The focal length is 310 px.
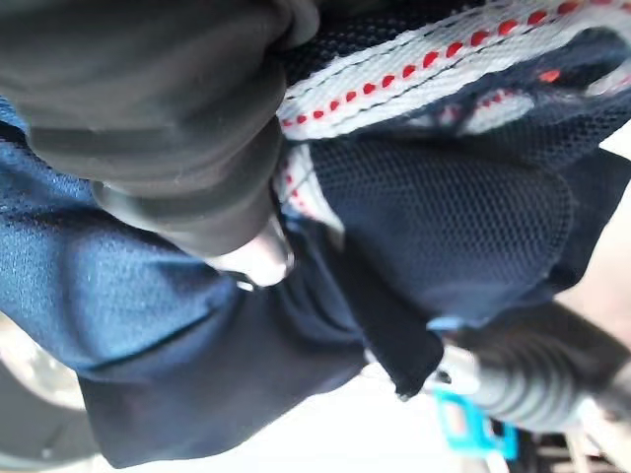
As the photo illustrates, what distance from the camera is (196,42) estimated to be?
0.056m

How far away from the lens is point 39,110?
0.205 ft

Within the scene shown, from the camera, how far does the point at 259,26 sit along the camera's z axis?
6.3 centimetres

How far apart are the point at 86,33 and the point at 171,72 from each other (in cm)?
1.3

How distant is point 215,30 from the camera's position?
0.056m

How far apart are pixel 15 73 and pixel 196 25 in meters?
0.031

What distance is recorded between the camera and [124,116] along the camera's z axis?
2.46 inches

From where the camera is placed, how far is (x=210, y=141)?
0.071 meters

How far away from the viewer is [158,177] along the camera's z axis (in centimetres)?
7.5

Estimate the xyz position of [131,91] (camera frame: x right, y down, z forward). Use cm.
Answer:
(-3.0, -2.9, 5.6)

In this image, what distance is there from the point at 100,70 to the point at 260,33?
3.2 centimetres

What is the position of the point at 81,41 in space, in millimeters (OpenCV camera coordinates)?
(-34, -33, 48)

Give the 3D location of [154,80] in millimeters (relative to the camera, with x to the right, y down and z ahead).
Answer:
(-26, -31, 56)

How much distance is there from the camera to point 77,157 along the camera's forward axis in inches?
2.75

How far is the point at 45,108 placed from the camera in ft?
0.202
